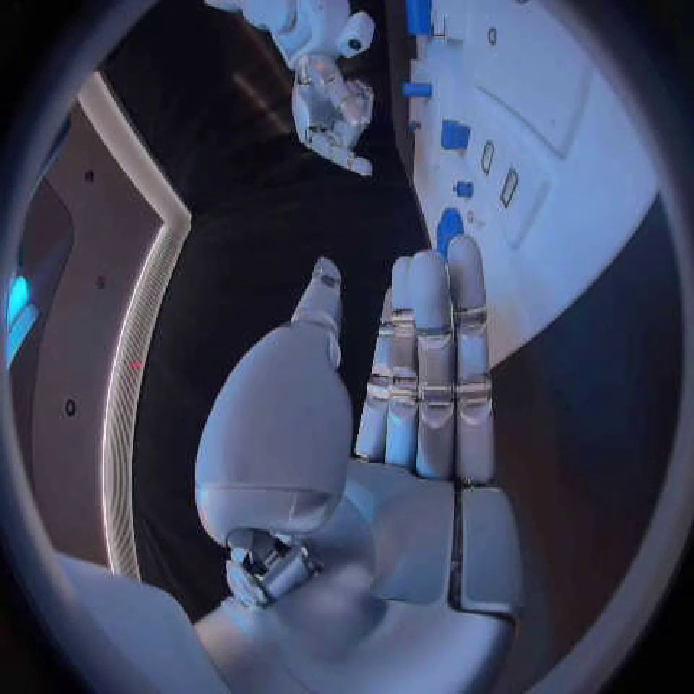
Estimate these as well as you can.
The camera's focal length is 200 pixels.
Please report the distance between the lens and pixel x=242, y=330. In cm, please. 83.8
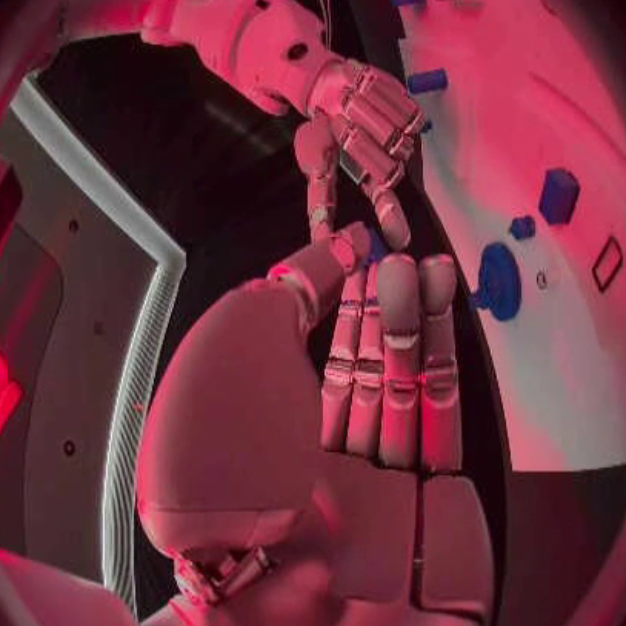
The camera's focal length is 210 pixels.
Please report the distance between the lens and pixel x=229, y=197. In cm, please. 141.4
